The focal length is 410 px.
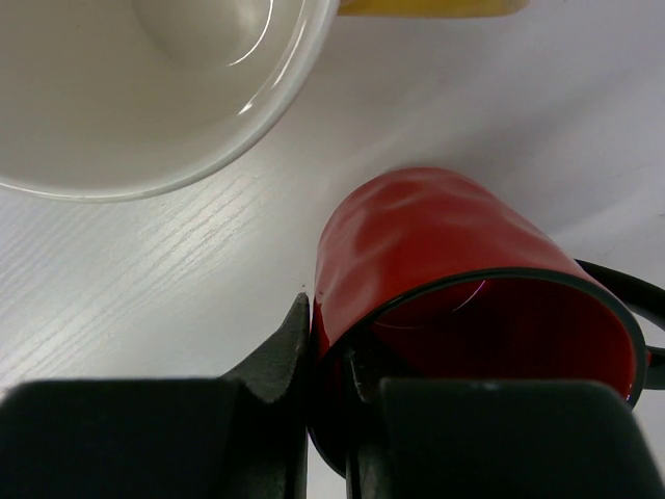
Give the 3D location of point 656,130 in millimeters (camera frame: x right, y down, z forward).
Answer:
(136, -50, 168)

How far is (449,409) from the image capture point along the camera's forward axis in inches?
1.29

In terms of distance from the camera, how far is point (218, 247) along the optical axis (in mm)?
179

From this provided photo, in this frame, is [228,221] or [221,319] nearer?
[228,221]

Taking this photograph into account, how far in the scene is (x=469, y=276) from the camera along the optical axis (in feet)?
0.311

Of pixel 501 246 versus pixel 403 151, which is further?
pixel 403 151

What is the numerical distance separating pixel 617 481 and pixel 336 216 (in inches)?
5.57

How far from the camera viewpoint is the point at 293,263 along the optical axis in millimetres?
184

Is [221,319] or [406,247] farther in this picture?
[221,319]

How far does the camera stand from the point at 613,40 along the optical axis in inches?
5.98

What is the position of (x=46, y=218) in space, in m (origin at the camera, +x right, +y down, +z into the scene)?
(-0.119, -0.013, 0.168)

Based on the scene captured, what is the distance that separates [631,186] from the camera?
17.8cm

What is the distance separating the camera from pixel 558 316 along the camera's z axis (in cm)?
13.7

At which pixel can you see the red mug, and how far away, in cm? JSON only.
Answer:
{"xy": [436, 250], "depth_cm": 10.7}

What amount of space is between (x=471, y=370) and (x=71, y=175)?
0.146 metres

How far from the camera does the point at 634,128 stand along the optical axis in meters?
0.167

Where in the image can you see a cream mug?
(135, 83)

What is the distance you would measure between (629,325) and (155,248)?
0.171 meters

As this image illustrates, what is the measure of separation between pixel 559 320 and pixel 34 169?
0.489ft
